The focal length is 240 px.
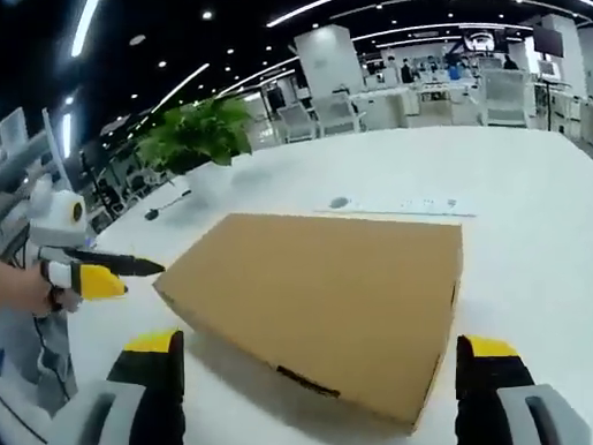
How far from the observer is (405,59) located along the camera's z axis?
4342 mm

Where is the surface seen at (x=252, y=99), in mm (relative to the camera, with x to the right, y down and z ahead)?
(-1158, -3138, 5605)

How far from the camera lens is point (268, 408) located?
0.176 meters

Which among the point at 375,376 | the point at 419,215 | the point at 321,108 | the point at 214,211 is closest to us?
the point at 375,376

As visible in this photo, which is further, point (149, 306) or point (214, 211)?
point (214, 211)

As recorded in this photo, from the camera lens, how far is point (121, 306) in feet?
1.323

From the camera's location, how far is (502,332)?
0.148m

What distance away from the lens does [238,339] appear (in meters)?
0.148

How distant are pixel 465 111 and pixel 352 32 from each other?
13.941 feet

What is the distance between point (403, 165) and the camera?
0.525 m

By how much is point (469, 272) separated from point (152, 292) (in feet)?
1.738

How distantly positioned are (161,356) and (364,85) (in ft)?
18.923

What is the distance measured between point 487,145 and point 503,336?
576mm

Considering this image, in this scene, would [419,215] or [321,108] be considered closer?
[419,215]

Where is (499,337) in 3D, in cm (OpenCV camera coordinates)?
(18.5, 10.6, 14.7)

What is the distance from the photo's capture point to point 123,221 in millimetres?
1125

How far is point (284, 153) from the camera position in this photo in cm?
99.5

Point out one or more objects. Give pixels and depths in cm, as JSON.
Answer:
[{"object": "box", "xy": [329, 300], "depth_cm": 15.4}]
